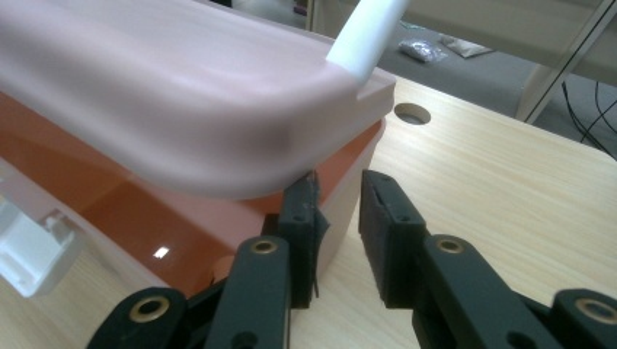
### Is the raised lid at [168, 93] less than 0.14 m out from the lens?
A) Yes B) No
A) Yes

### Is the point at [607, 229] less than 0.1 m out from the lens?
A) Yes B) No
B) No

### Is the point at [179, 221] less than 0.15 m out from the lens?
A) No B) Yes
A) No

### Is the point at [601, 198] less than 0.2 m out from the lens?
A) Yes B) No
B) No

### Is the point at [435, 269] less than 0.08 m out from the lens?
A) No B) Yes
B) Yes

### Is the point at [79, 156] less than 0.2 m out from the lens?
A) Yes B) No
B) No

